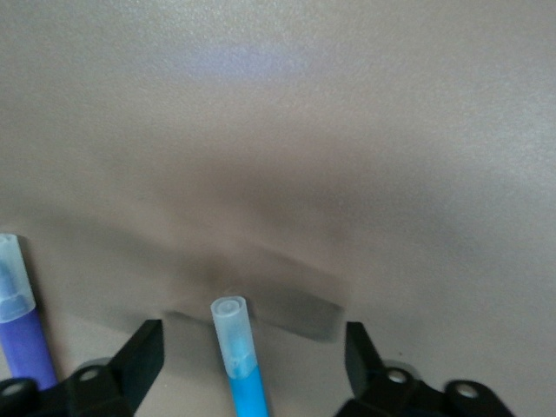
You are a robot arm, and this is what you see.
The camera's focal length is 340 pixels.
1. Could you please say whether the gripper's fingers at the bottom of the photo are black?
Yes, the gripper's fingers are black.
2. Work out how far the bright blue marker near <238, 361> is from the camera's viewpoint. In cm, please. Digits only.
15.4
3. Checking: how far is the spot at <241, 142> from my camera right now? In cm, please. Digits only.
12.9
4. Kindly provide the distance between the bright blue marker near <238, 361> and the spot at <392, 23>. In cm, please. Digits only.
15.1
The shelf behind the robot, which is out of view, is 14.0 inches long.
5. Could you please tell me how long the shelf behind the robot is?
The shelf behind the robot is 14.0 inches long.
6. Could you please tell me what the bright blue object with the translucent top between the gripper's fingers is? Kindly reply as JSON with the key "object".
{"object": "marker"}
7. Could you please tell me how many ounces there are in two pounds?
32 ounces.
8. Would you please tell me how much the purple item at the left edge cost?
Sorry, I can't tell.
